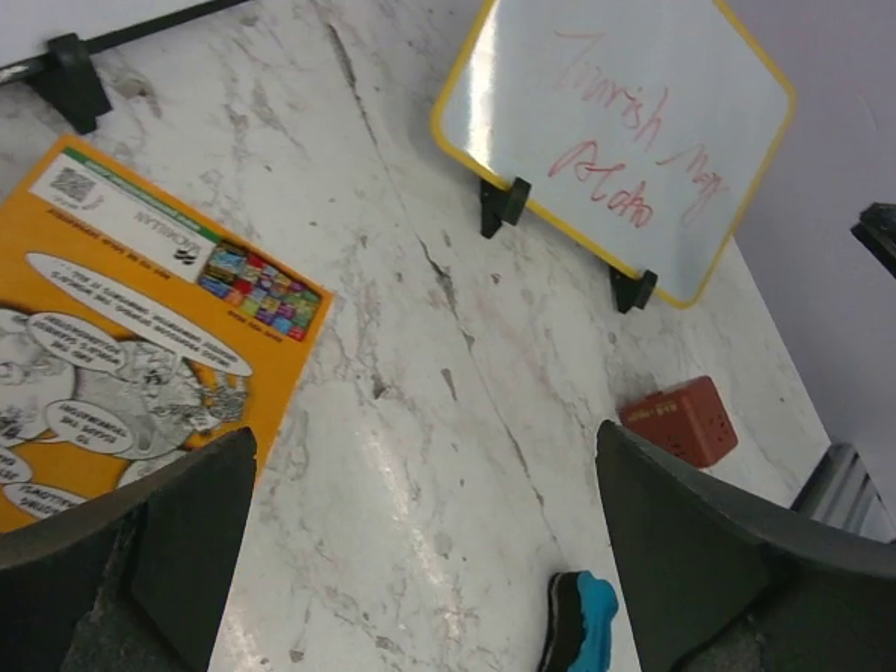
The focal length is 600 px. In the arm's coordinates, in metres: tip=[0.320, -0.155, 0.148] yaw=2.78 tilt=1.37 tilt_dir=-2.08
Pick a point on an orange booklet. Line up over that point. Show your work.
Orange booklet: pixel (106, 348)
Where the gripper would land: (237, 524)
Gap right in the picture ≈ -0.067 m
Gap up in the picture ≈ 0.055 m
Picture right, in the arm's axes = (cos(yaw), sin(yaw)) = (cos(2.78), sin(2.78)) = (-0.935, 0.354)
Picture up, in the arm's axes = (-sin(yaw), cos(yaw)) = (-0.354, -0.935)
Move = gap right × picture right + gap up × picture up = -0.067 × (-0.935, 0.354) + 0.055 × (-0.354, -0.935) = (0.043, -0.075) m
Target = tip + move = (0.320, -0.155) + (0.043, -0.075) = (0.363, -0.230) m
Distance to move = √(0.043² + (-0.075)²) = 0.086 m
Lined up before moving (within 0.02 m)? 0.086 ≥ 0.02, so no
